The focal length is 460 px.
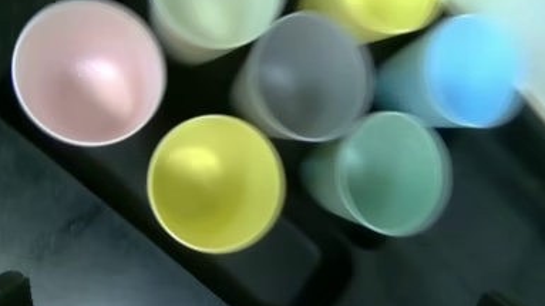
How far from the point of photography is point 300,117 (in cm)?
32.6

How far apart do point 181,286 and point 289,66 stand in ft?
0.58

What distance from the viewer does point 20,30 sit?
0.30 m

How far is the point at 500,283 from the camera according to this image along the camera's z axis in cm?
45.0

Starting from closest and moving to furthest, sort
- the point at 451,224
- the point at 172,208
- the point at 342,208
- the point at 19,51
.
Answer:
the point at 19,51, the point at 172,208, the point at 342,208, the point at 451,224

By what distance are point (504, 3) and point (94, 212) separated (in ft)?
1.10

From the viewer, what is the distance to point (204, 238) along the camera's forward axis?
26.5cm

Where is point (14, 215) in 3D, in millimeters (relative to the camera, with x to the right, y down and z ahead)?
(-174, 42, 293)

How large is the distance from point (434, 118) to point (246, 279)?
0.590ft

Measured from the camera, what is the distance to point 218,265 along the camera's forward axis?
1.128 ft

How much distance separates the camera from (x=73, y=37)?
249 millimetres

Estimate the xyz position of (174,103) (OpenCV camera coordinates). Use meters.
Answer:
(-0.072, -0.036, 0.333)

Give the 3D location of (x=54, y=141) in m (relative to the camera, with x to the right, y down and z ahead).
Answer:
(-0.150, -0.008, 0.305)

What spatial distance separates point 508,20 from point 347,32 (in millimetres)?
140

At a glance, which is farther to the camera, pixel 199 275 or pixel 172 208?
pixel 199 275

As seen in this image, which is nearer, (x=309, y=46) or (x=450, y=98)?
(x=309, y=46)

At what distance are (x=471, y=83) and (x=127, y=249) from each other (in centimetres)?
27.7

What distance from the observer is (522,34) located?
1.217ft

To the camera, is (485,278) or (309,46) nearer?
(309,46)

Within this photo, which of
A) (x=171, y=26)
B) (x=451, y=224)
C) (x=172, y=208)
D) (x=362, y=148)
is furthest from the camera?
(x=451, y=224)

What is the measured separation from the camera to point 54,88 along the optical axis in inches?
9.93

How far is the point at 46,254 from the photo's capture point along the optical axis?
299 mm

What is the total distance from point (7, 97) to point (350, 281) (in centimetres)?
29.8
